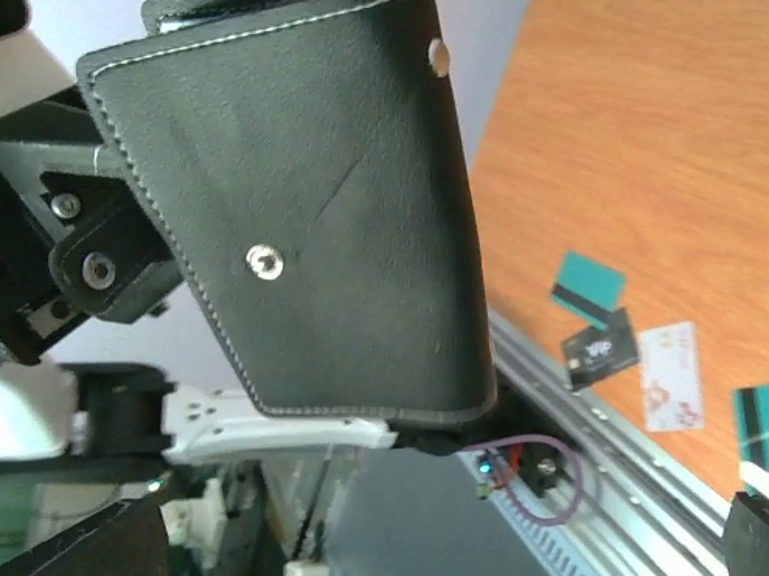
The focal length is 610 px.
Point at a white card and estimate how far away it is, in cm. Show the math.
Position in the image: (670, 364)
Endpoints: (665, 327), (676, 429)
Apparent span = sqrt((676 - 665)^2 + (429 - 327)^2) = 103 px
Actual span: about 8.3 cm
Distance = focal length * actual span / apparent span = 610 * 8.3 / 103 = 49.2 cm
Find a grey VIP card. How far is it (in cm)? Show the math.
Position in the image: (597, 353)
Endpoints: (589, 327), (611, 375)
Apparent span = sqrt((611 - 589)^2 + (375 - 327)^2) = 53 px
Actual span: about 5.0 cm
Distance = focal length * actual span / apparent span = 610 * 5.0 / 53 = 57.5 cm
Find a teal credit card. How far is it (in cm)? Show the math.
Position in the image: (588, 288)
Endpoints: (576, 312), (598, 263)
Apparent span = sqrt((598 - 576)^2 + (312 - 263)^2) = 54 px
Actual span: about 5.2 cm
Distance = focal length * actual span / apparent span = 610 * 5.2 / 54 = 58.7 cm
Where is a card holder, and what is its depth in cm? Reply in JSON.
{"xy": [283, 132], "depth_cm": 12.3}
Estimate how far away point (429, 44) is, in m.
0.114
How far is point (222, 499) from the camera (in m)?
1.449
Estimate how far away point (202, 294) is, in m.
0.156
